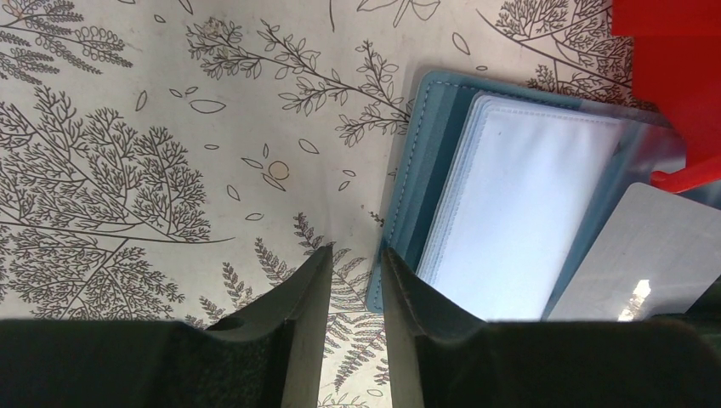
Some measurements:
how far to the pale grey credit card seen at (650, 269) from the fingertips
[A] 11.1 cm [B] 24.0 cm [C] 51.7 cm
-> [A] 11.1 cm
